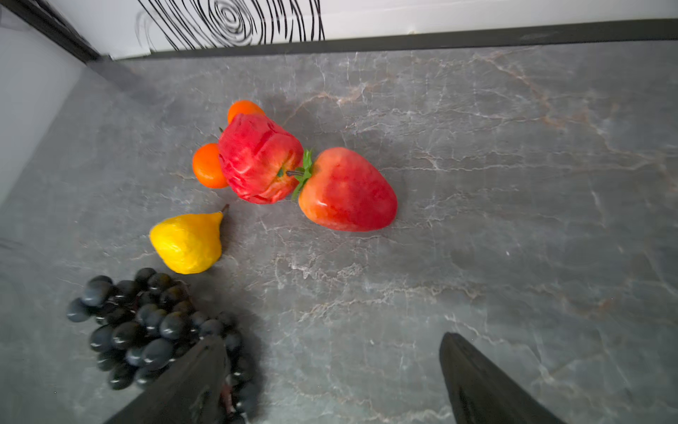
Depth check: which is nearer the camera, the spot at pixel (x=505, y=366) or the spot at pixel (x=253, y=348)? the spot at pixel (x=505, y=366)
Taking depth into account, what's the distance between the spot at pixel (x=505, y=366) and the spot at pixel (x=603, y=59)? roughly 0.222 metres
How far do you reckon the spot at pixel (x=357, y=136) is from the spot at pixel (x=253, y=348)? roughly 0.199 metres
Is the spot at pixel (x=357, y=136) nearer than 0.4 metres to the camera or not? yes
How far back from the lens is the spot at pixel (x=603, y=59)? roughly 0.179 metres
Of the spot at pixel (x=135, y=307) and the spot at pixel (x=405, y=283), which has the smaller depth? the spot at pixel (x=405, y=283)
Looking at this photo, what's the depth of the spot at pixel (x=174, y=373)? roughly 0.073 metres
